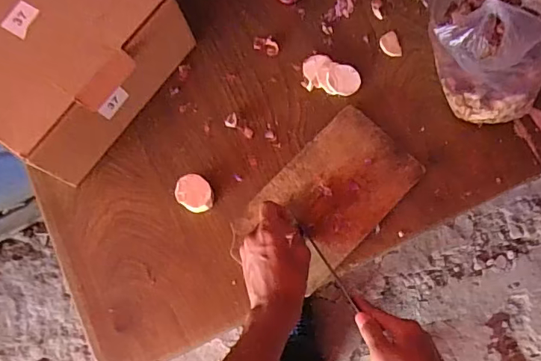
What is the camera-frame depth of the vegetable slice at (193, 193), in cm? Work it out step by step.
Edge pixels: (193, 173), (193, 213)
Physical size across the line of sight ≈ 5.0 cm
Size in pixels = 213 - 173 = 40 px
Focal length ≈ 480 px
Distance from the camera = focal length · physical size / size in pixels = 480 · 5.0 / 40 = 60.0 cm
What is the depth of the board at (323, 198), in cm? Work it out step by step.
Edge pixels: (366, 116), (236, 260)
Physical size across the line of sight ≈ 24.5 cm
Size in pixels = √((366 - 236)² + (260 - 116)²) = 194 px
Distance from the camera = focal length · physical size / size in pixels = 480 · 24.5 / 194 = 60.6 cm
